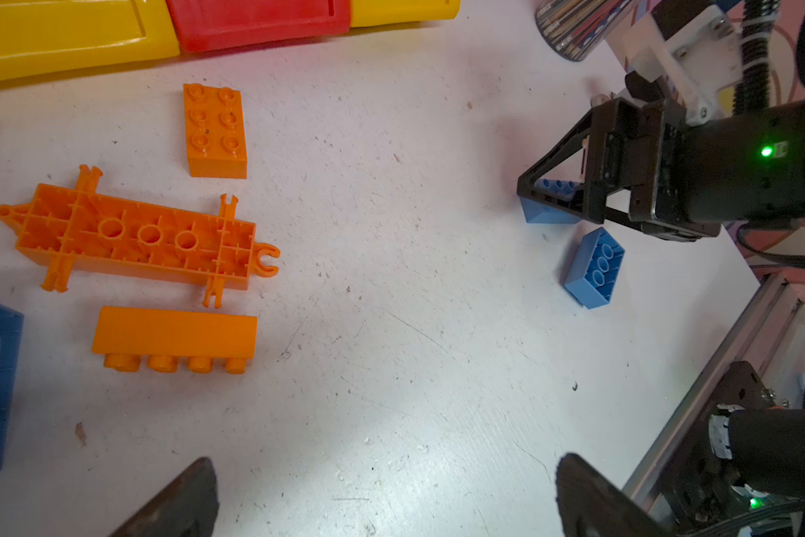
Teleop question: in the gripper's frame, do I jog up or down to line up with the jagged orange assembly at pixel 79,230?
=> Move up.
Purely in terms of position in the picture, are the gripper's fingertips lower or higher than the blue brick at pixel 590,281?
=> The gripper's fingertips are lower in the picture.
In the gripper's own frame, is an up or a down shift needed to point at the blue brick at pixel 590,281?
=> Shift down.
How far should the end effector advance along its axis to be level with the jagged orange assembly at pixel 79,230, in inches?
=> Around 3.8 in to go.
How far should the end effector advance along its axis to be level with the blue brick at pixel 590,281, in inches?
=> Around 7.7 in to go.
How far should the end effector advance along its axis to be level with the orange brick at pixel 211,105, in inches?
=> Around 6.6 in to go.
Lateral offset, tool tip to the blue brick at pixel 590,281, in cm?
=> 17.8 cm to the right, more or less.
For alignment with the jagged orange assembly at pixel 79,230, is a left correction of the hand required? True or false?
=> True
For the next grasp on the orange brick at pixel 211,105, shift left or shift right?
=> The answer is left.
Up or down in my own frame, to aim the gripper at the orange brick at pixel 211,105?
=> Go up.
